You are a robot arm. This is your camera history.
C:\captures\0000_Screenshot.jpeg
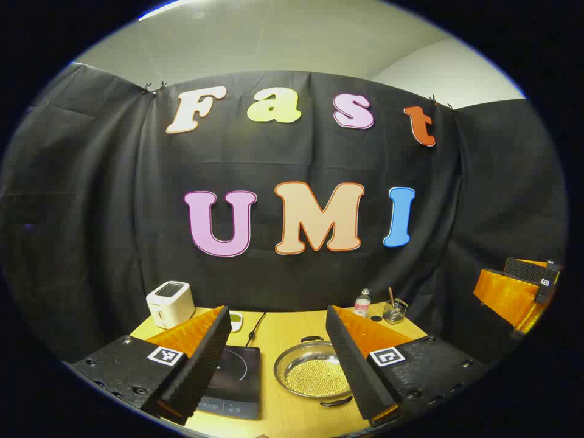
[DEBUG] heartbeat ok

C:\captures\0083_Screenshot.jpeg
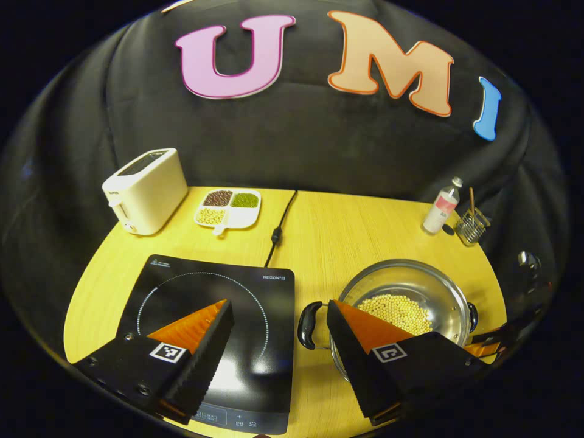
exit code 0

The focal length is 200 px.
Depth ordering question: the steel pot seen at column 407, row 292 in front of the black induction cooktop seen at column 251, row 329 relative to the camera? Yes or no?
no
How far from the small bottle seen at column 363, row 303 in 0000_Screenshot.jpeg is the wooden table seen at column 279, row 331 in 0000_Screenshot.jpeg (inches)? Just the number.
13.3
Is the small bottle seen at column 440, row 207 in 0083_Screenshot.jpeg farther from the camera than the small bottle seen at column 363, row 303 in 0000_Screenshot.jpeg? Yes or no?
no
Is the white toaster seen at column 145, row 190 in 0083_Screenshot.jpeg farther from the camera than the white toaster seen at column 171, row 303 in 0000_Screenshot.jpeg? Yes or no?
no
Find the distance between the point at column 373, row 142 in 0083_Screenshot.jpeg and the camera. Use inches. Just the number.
16.8
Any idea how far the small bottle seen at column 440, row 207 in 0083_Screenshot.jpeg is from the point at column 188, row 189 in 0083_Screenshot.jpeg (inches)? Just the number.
28.2
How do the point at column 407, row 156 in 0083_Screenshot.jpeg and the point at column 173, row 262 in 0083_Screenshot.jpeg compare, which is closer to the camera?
point at column 173, row 262 in 0083_Screenshot.jpeg
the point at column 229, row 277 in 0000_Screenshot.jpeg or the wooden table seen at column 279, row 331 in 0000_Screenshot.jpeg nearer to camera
wooden table seen at column 279, row 331 in 0000_Screenshot.jpeg
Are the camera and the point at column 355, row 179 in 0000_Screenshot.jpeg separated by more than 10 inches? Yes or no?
yes
